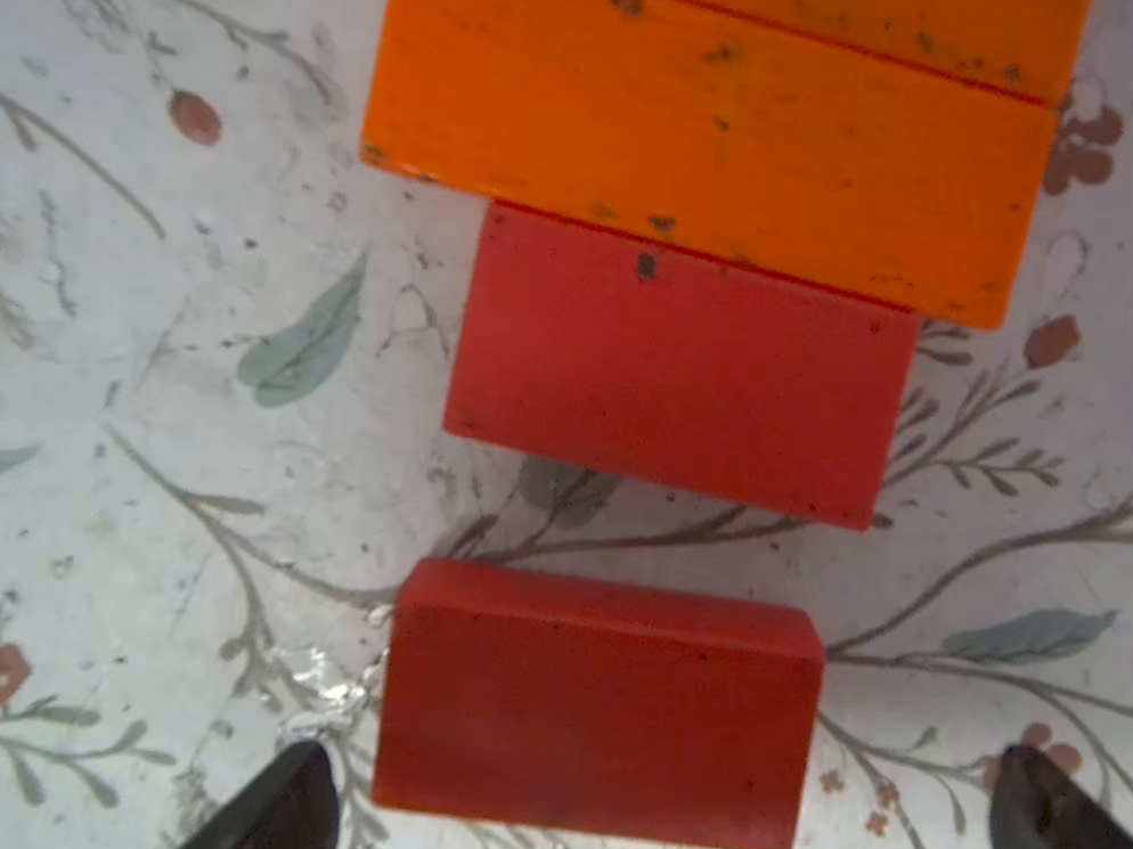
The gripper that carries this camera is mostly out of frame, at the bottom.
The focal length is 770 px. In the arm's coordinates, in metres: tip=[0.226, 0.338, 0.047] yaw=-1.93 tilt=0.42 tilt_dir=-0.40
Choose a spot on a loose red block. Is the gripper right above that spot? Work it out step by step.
Loose red block: at (598, 707)
Where the gripper would land: (669, 740)
Offset right in the picture ≈ -0.010 m
Offset up in the picture ≈ 0.005 m
Picture right, in the arm's axes = (cos(yaw), sin(yaw)) = (cos(-1.93), sin(-1.93)) = (-0.352, -0.936)
Picture up, in the arm's axes = (-sin(yaw), cos(yaw)) = (0.936, -0.352)
Move = offset right × picture right + offset up × picture up = -0.010 × (-0.352, -0.936) + 0.005 × (0.936, -0.352) = (0.008, 0.008) m
New position = tip + move = (0.226, 0.338) + (0.008, 0.008) = (0.234, 0.346) m
Distance to move = √(0.008² + 0.008²) = 0.011 m
Lined up (within 0.02 m)? 0.011 < 0.02, so yes
